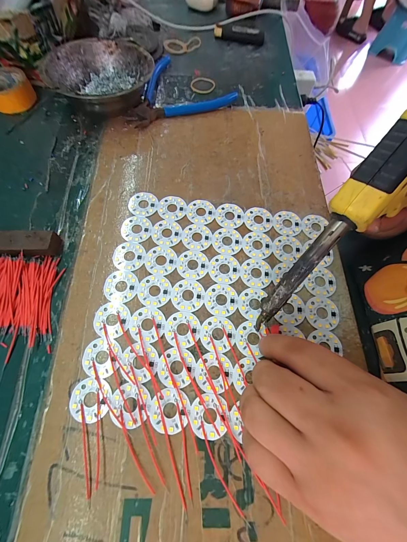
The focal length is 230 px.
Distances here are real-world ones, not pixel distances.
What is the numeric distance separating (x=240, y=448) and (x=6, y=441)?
17.1 centimetres

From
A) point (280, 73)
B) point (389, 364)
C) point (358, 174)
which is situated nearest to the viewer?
point (358, 174)

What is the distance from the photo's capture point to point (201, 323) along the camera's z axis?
0.674 ft

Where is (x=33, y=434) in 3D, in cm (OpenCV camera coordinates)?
(-12.6, 12.1, 17.4)

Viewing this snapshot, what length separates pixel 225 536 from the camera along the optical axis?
15.5 cm

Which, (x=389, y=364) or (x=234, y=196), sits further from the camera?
(x=234, y=196)

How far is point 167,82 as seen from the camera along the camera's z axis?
13.27 inches

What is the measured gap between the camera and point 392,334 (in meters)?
0.175

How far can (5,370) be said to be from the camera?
0.189m

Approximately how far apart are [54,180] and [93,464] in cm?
27.0

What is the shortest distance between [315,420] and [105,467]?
150mm

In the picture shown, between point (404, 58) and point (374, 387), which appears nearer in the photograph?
point (374, 387)

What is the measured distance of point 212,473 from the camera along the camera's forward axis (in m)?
0.167

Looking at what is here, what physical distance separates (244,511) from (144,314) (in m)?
0.156

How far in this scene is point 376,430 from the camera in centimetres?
10.4

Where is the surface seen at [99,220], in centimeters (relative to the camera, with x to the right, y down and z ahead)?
(-10.7, -5.2, 24.0)

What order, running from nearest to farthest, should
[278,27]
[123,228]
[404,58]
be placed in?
1. [123,228]
2. [278,27]
3. [404,58]

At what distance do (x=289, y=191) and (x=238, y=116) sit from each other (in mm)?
135

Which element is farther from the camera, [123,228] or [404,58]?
[404,58]

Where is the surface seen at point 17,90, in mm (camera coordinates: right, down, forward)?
(-229, -222, 288)

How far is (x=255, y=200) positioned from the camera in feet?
0.852

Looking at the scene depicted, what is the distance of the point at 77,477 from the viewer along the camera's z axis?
16.3cm

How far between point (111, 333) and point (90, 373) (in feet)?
0.109
